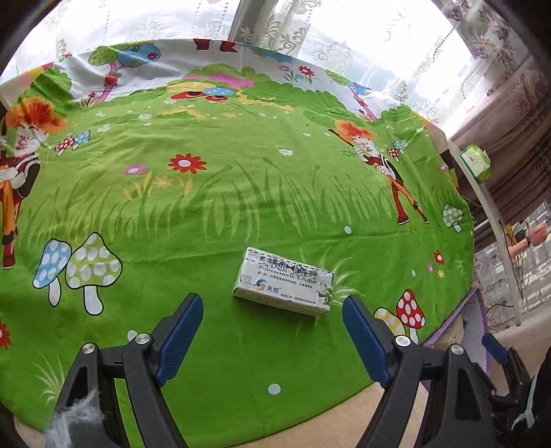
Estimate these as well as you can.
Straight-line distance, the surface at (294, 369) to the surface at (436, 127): 0.561 m.
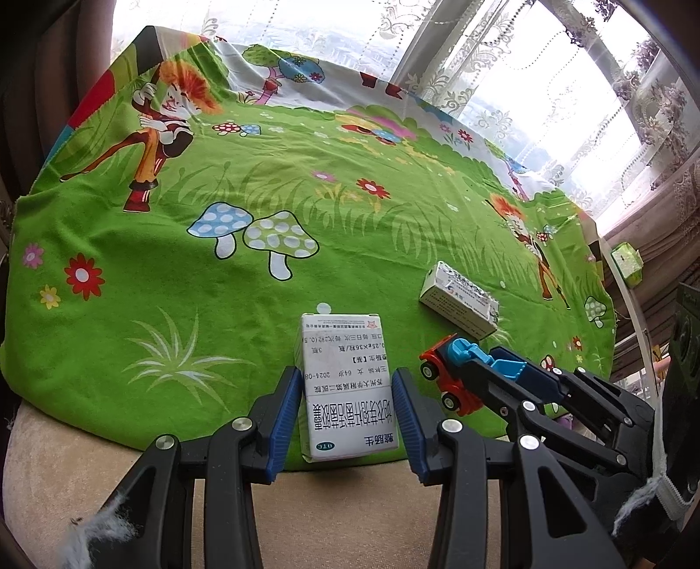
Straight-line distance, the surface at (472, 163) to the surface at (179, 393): 0.633 m.
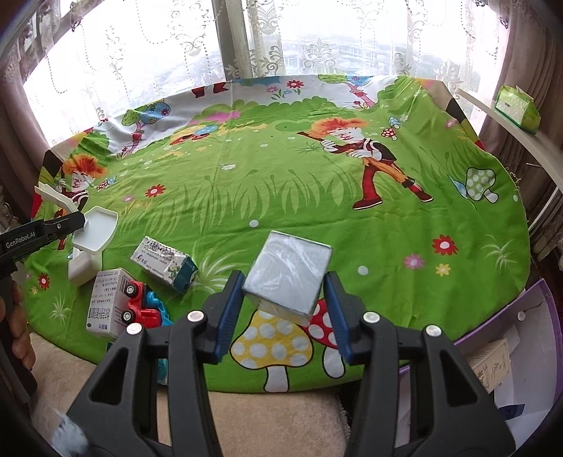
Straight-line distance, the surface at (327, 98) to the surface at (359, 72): 0.177 m.
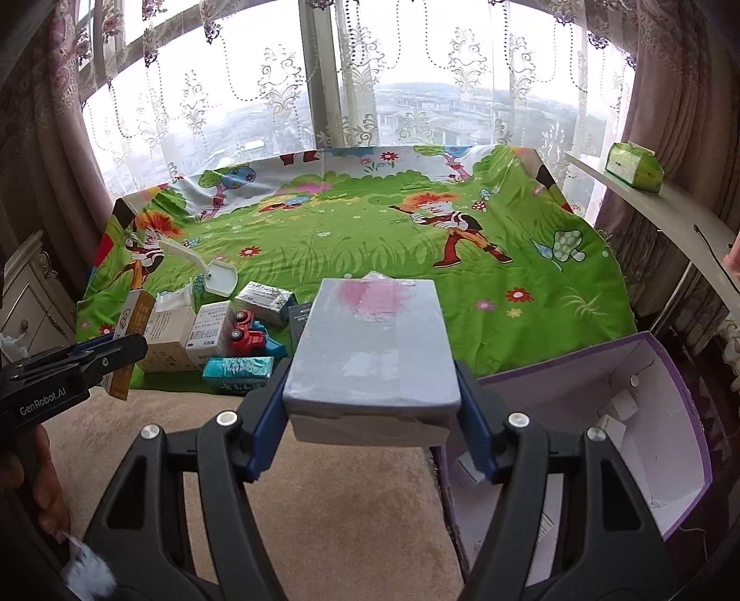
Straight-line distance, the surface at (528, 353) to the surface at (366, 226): 0.322 m.
